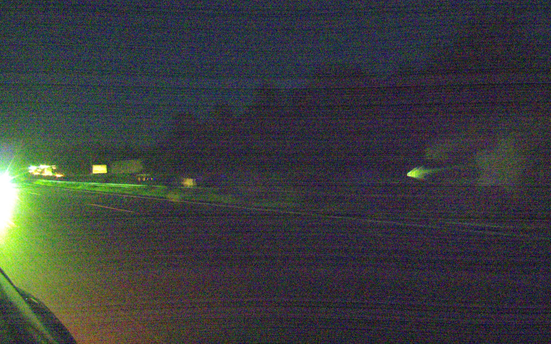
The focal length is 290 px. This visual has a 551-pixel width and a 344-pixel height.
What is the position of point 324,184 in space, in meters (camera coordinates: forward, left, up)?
(13.39, -2.50, -0.63)

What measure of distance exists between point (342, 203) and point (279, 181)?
3.73 metres

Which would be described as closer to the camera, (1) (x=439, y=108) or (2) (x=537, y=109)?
(2) (x=537, y=109)

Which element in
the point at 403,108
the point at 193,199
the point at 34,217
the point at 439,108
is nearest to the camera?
the point at 34,217

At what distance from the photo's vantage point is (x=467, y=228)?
24.6 ft

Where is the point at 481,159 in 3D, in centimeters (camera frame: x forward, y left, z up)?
(2788, -2047, 112)

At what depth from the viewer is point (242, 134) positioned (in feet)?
164

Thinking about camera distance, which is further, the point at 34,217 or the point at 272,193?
the point at 272,193

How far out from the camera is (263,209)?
39.8 feet

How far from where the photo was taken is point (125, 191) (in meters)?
25.3

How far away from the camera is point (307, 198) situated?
12945 mm

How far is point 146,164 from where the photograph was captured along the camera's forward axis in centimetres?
7519

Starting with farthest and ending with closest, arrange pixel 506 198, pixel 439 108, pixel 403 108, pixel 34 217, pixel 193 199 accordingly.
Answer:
pixel 403 108
pixel 439 108
pixel 193 199
pixel 34 217
pixel 506 198

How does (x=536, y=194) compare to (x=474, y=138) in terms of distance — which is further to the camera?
(x=474, y=138)

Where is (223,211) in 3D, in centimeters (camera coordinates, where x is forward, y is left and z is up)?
(1168, 192, -161)

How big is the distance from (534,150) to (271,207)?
91.7 ft

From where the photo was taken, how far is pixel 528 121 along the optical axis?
25456mm

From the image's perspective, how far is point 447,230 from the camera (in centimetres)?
745

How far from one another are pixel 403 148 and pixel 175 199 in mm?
26209

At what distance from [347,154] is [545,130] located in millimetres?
18362

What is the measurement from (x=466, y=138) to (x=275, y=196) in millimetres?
23766

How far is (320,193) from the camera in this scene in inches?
510

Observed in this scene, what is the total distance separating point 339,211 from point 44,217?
11.1m
